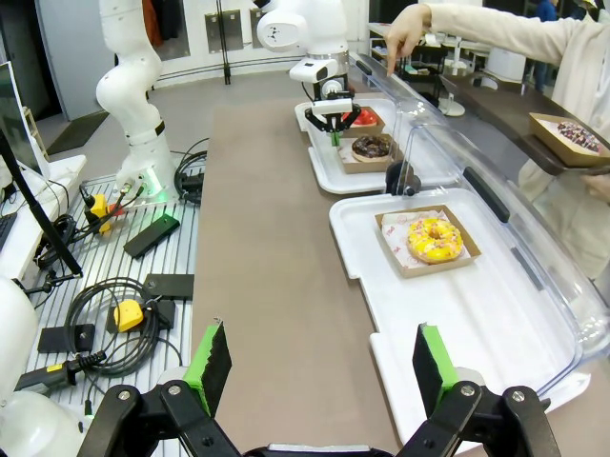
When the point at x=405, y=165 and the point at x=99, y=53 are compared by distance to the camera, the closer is the point at x=405, y=165.
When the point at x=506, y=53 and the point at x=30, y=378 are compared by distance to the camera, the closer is the point at x=30, y=378.
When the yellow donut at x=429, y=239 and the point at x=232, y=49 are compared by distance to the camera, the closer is the yellow donut at x=429, y=239.
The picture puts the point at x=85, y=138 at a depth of 10 feet.
